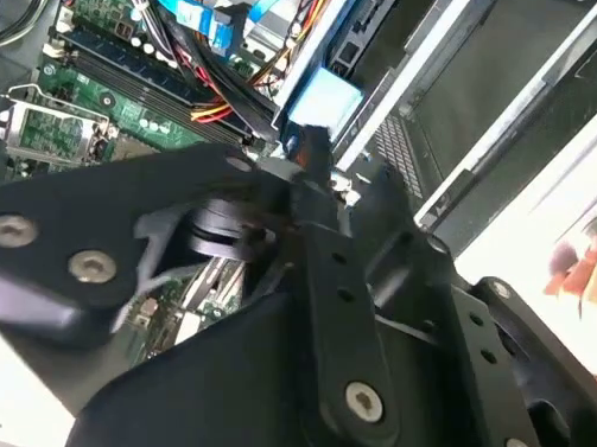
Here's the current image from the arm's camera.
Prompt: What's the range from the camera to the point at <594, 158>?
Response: 37.0 cm.

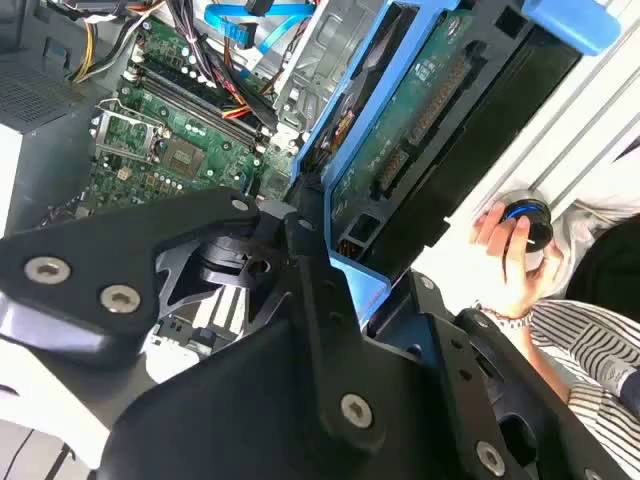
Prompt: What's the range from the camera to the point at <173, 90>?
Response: 40.5 cm.

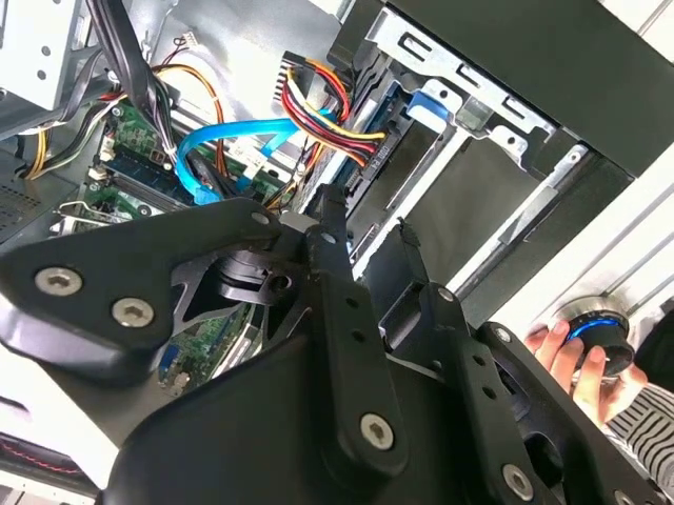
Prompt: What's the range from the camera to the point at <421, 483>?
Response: 6.5 cm.

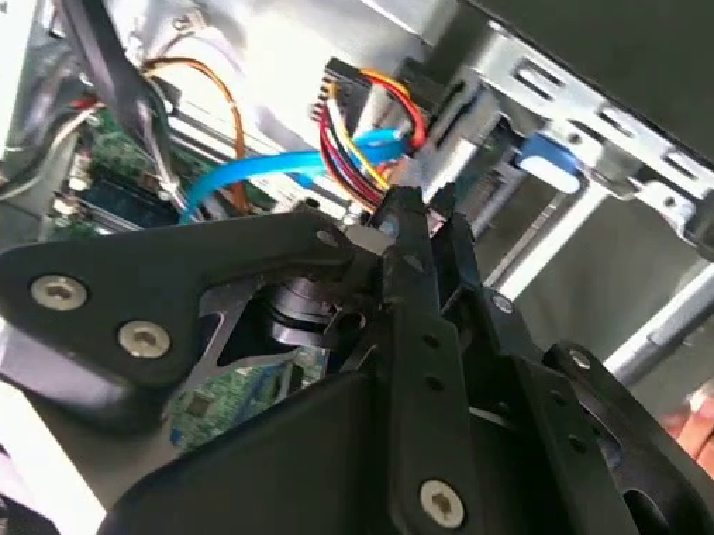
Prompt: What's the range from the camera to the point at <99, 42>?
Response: 17.8 cm.

